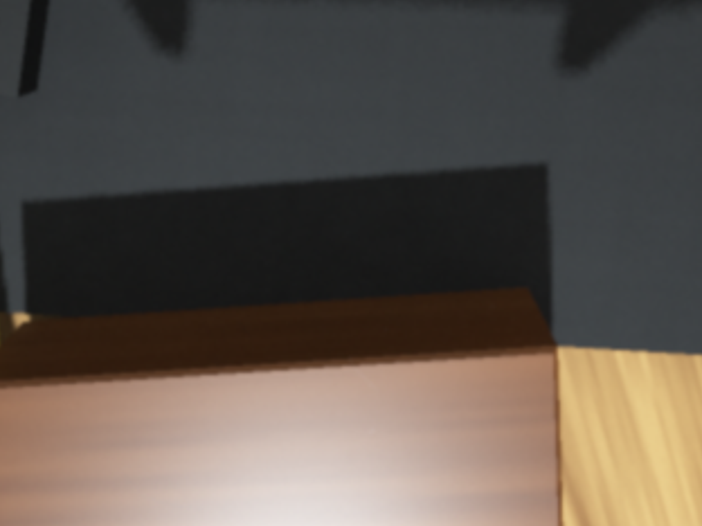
What is the true 3D distance from the block at pixel x=271, y=441 to the surface at x=165, y=55? (in centimetres) Answer in a sentence. The distance from the block at pixel x=271, y=441 to the surface at x=165, y=55 is 7.8 cm.
What is the true 3D distance from the surface at x=43, y=25 to the surface at x=104, y=282? (in centimetres) Answer in a sentence. The distance from the surface at x=43, y=25 to the surface at x=104, y=282 is 5.2 cm.
What is the true 3D distance from the surface at x=102, y=149 to the surface at x=491, y=52? (in centimetres) Answer in a sentence. The distance from the surface at x=102, y=149 to the surface at x=491, y=52 is 7.8 cm.
How much distance separates the camera from the surface at x=104, y=282? (in centimetres) Answer in a sentence. From the lens, the surface at x=104, y=282 is about 23.7 cm away.
From this vantage point, how far off is the block at pixel x=271, y=441? (in centimetres) Answer in a sentence. Along the camera's viewing axis, the block at pixel x=271, y=441 is 20.2 cm out.
Give the depth of the surface at x=102, y=149 relative to the camera. (in centimetres) Tell me briefly. The surface at x=102, y=149 is at a depth of 23.0 cm.
How far is the surface at x=43, y=25 from me, looking through this camera? (in centimetres) Answer in a sentence. The camera's distance to the surface at x=43, y=25 comes out to 22.3 cm.
What's the depth of the surface at x=165, y=55 in this frame? (in centimetres) Answer in a sentence. The distance between the lens and the surface at x=165, y=55 is 22.6 cm.
